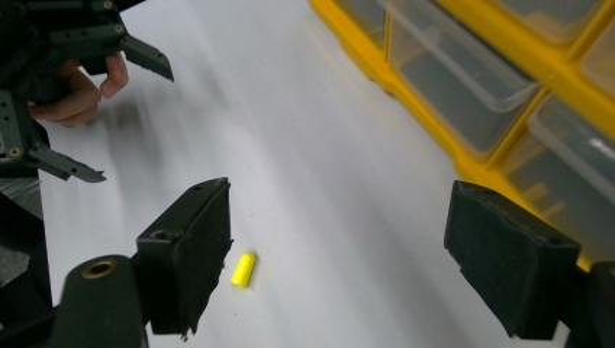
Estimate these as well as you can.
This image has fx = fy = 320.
> Measure the spot at (345, 210) to the plug at (244, 268), straight line. Answer in m. Number only.
0.087
> What is the distance between the spot at (206, 224) and the spot at (177, 324), measured point to point? Answer in m. Number only.
0.023
> What distance is the plug at (244, 268) from the camera at? Answer in m. Number only.
0.227
> Which is closer to the camera if you compare the spot at (345, 210) and the spot at (202, 193)?
spot at (202, 193)
> From the camera's viewpoint, is the spot at (612, 132) closer in than the spot at (177, 324)?
nope
> Could you estimate how far the spot at (206, 224) is from the camera? Answer in m. Number only.
0.079
> Please tell me the depth of the spot at (386, 61) as seen from the camera. Answer in m. Number only.
0.264
